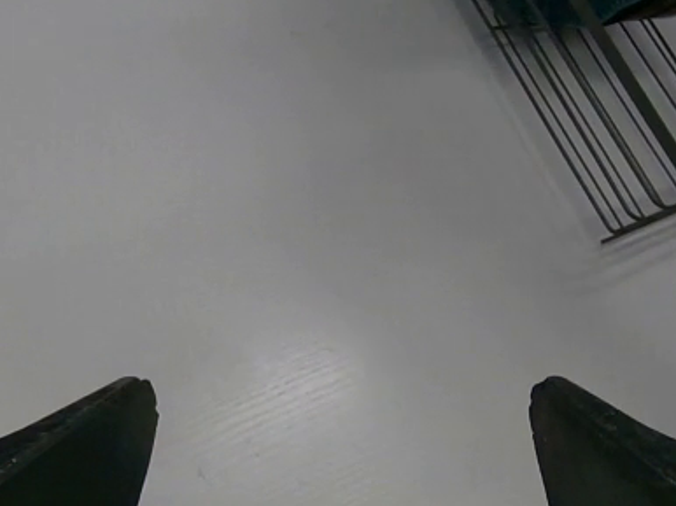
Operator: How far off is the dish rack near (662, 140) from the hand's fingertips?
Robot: I'd put it at 404 millimetres.
